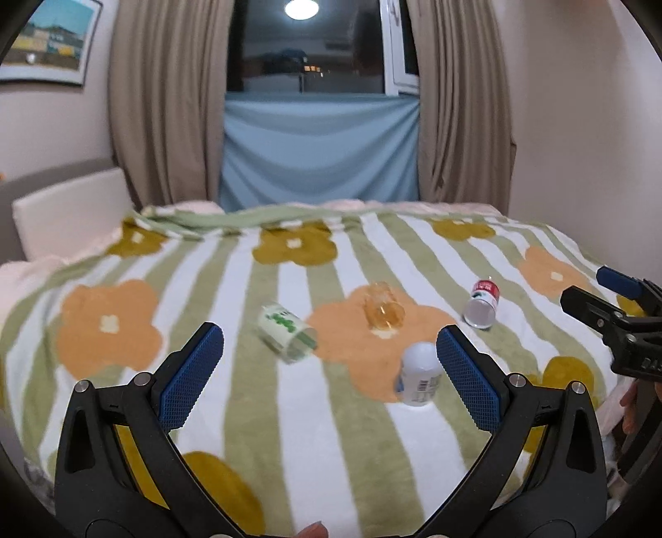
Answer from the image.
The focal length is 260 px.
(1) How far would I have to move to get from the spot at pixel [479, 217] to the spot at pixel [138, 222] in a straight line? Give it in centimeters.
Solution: I get 128.7 centimeters.
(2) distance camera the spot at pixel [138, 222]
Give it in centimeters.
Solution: Maybe 71.7 centimeters.
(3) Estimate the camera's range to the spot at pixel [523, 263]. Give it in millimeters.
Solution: 604 millimeters or so.
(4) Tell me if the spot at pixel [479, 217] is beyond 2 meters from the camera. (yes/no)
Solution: No.
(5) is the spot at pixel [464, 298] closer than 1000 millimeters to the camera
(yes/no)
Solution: Yes.
